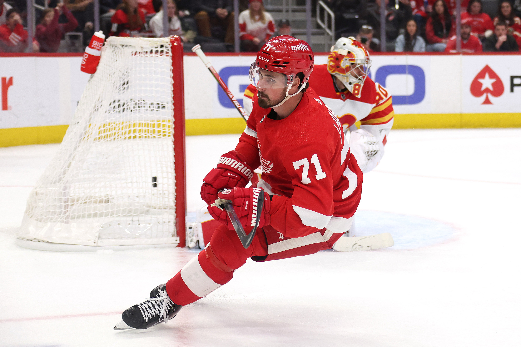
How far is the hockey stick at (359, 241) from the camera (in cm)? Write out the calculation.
Endpoints: (332, 246), (394, 241)
Actual size ≈ 31.4 cm
Size in the image = sqrt((394 - 332)^2 + (246 - 241)^2) = 62 px
Focal length ≈ 1210 px
Depth = focal length * actual size / size in the image = 1210 * 31.4 / 62 = 612.8 cm
